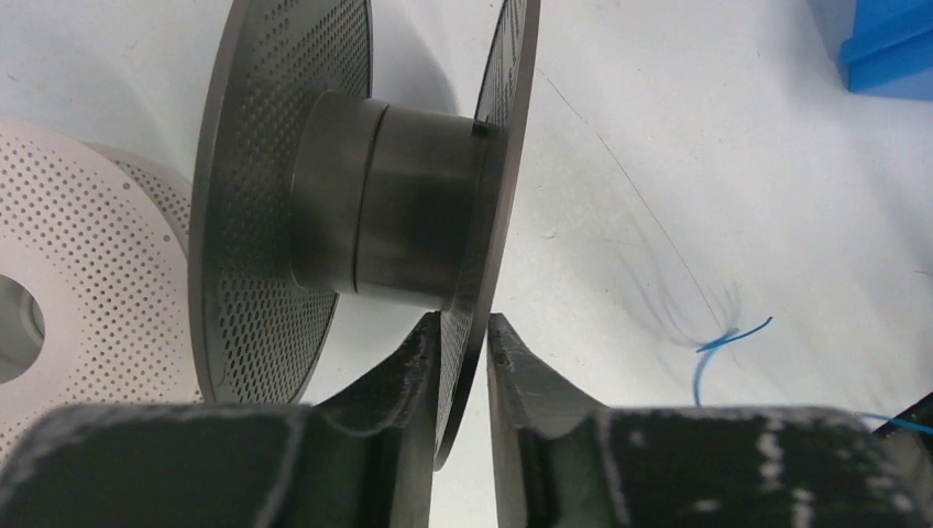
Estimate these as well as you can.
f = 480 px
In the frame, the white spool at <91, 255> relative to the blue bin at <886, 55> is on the left.
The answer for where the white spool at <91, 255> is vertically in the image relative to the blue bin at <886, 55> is down.
